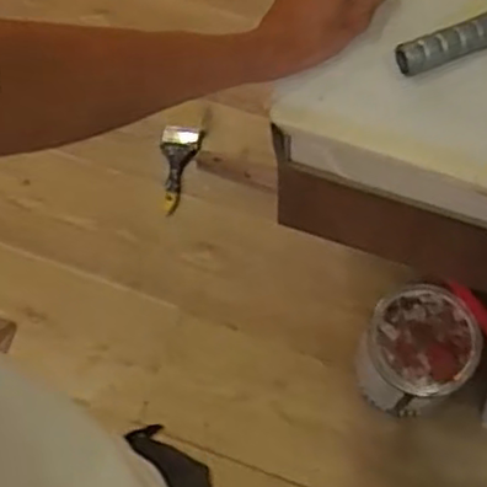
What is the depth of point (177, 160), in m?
1.457
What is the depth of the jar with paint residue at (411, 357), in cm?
122.0
